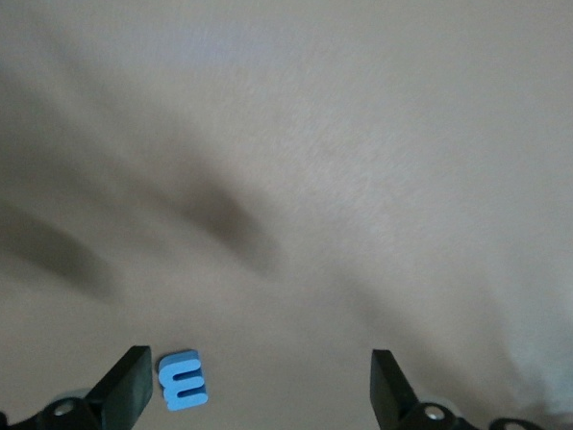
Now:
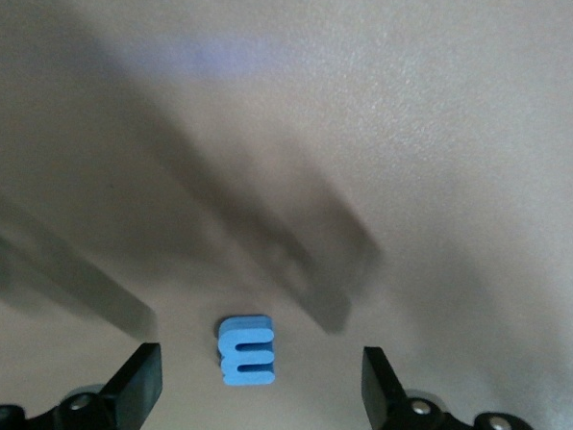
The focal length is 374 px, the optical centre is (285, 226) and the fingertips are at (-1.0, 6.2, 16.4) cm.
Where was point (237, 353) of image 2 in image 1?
[175, 382]
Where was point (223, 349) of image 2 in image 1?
[163, 381]
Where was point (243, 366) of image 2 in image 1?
[181, 392]
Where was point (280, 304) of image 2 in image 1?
[201, 339]
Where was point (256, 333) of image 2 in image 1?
[187, 364]
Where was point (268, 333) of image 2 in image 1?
[196, 362]
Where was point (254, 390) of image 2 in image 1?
[192, 411]
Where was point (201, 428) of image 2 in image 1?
out of view
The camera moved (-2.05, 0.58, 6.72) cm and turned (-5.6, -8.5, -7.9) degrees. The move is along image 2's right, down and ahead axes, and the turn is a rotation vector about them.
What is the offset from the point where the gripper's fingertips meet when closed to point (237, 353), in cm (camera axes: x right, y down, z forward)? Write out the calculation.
In image 1: (175, 382)
Lens distortion: small
Corrected for the turn = (175, 382) rotated by (5.6, 8.5, 7.9) degrees = (219, 325)
Disparity in y = 325 - 353 = -28 px
Pixels from centre = 325 - 226 = 99 px
Depth = (focal length × move down - pixels from centre × move ahead) / disparity = (374 × 0.58 - 99 × 6.72) / (-28) = (216.92 - 665.28) / (-28) = -448.36 / (-28) = 16.0 cm
Right of the camera = (x - centre x) × depth / focal length = (237 - 285) × 16.0 / 374 = -2.1 cm
Down from the camera = (y - centre y) × depth / focal length = (353 - 226) × 16.0 / 374 = 5.4 cm
Offset = (right, down, depth) - fingertips = (-2.1, 5.4, 16.0) - (-1.0, 6.2, 16.4) = (-1.1, -0.8, -0.4) cm
Is that point where the fingertips would close? yes
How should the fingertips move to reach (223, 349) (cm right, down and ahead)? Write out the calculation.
In image 1: (163, 381)
Lens distortion: small
Corrected for the turn = (163, 381) rotated by (5.6, 8.5, 7.9) degrees = (209, 322)
Disparity in y = 322 - 349 = -27 px
Pixels from centre = 322 - 226 = 96 px
Depth = (focal length × move down - pixels from centre × move ahead) / disparity = (374 × 0.58 - 96 × 6.72) / (-27) = (216.92 - 645.12) / (-27) = -428.2 / (-27) = 15.9 cm
Right of the camera = (x - centre x) × depth / focal length = (223 - 285) × 15.9 / 374 = -2.6 cm
Down from the camera = (y - centre y) × depth / focal length = (349 - 226) × 15.9 / 374 = 5.2 cm
Offset = (right, down, depth) - fingertips = (-2.6, 5.2, 15.9) - (-1.0, 6.2, 16.4) = (-1.6, -1.0, -0.5) cm
Is that point where the fingertips would close? maybe
